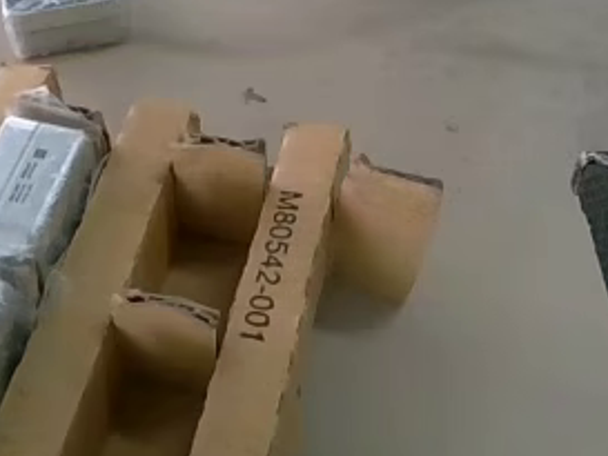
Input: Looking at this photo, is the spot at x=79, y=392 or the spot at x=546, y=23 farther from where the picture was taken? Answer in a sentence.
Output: Measured from the camera, the farther of the spot at x=79, y=392 and the spot at x=546, y=23 is the spot at x=546, y=23.
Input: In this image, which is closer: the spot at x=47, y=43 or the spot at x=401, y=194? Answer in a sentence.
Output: For the spot at x=47, y=43 versus the spot at x=401, y=194, closer to the camera is the spot at x=401, y=194.
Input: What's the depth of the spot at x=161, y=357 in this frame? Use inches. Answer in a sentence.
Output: The distance between the lens and the spot at x=161, y=357 is 8.4 in.
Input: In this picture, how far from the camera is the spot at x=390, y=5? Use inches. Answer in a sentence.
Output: The z-distance from the camera to the spot at x=390, y=5 is 12.6 in.
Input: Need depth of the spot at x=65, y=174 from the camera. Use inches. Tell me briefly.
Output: The spot at x=65, y=174 sits 8.5 in from the camera.
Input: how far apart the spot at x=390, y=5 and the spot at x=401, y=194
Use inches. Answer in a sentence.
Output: A string stretched from the spot at x=390, y=5 to the spot at x=401, y=194 would measure 4.8 in.
